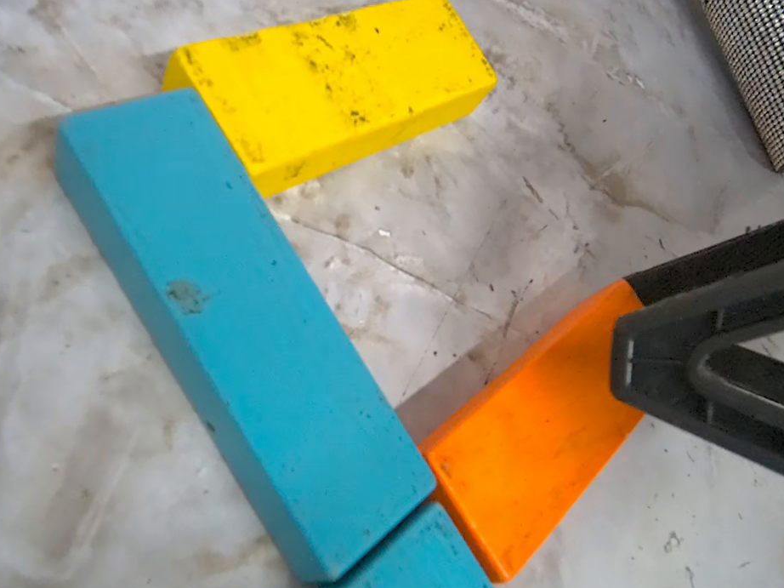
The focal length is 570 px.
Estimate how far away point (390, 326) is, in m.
0.133
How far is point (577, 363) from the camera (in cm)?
13.6
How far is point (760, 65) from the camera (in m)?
0.246
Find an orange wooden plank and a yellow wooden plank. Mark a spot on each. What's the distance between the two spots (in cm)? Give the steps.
Orange wooden plank: pixel (519, 453), depth ~ 11.9 cm
Yellow wooden plank: pixel (320, 92), depth ~ 12.4 cm
Difference in the image plane ~ 8.3 cm
Depth difference = 12.4 - 11.9 = 0.5 cm
Straight-line distance = sqrt(difference in the image plane**2 + depth difference**2) = sqrt(8.3**2 + 0.5**2) = 8.3 cm
